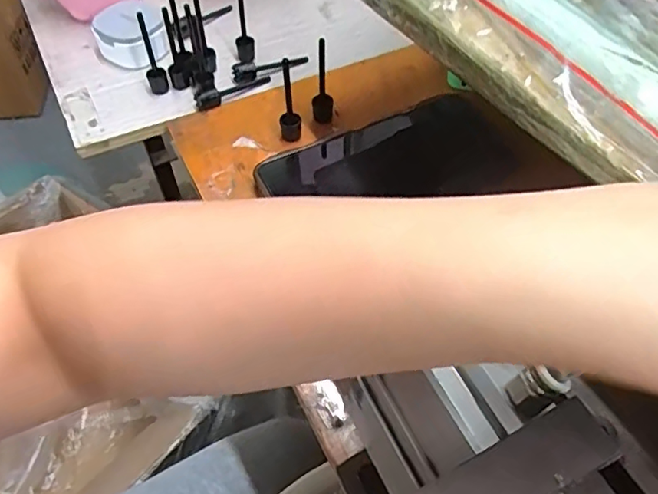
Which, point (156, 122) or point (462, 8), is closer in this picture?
point (462, 8)

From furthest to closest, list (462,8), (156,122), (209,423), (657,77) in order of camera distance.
(209,423) → (156,122) → (462,8) → (657,77)

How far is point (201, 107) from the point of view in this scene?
41.2 centimetres

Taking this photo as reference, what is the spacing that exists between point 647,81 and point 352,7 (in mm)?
354

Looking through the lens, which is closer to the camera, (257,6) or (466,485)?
(466,485)

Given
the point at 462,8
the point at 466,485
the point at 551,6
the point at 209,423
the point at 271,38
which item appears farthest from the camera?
the point at 209,423

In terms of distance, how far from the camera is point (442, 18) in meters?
0.255

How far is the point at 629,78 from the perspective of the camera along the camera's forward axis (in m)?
0.202

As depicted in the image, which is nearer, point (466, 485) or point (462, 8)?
point (466, 485)

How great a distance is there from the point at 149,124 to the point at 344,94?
0.145 metres

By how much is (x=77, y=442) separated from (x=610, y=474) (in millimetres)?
866

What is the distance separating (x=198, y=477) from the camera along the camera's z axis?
0.460m

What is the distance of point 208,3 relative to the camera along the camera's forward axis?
0.487m

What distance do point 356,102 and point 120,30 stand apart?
21.7 centimetres

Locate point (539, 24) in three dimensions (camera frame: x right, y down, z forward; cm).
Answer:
(8.7, -9.2, 23.0)

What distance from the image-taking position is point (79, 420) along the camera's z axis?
0.895 m

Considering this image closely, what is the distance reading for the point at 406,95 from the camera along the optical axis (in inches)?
16.56

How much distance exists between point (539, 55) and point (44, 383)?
0.731 ft

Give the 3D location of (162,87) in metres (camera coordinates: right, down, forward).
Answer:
(-0.127, -0.121, 0.425)

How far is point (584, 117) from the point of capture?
0.210m

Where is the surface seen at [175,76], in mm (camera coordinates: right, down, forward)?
(-116, -129, 422)

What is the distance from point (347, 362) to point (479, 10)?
17.5cm

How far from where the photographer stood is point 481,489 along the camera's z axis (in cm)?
16.7
